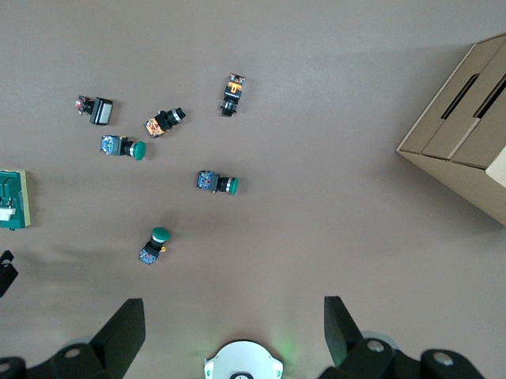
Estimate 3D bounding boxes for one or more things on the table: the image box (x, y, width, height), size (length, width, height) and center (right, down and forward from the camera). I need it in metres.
- black plastic part: [86, 97, 27, 29]; [0.050, 0.044, 0.033]; [-0.297, -0.154, 0.592] m
- black plastic part: [221, 96, 17, 21]; [0.034, 0.025, 0.030]; [-0.046, -0.159, 0.591] m
- black plastic part: [155, 107, 31, 25]; [0.052, 0.037, 0.028]; [-0.158, -0.141, 0.597] m
- small motor with green cap: [100, 135, 45, 25]; [0.083, 0.037, 0.033]; [-0.254, -0.086, 0.607] m
- small motor with green cap: [197, 171, 42, 25]; [0.080, 0.039, 0.030]; [-0.070, -0.016, 0.624] m
- small motor with green cap: [138, 227, 33, 38]; [0.082, 0.041, 0.034]; [-0.207, 0.119, 0.654] m

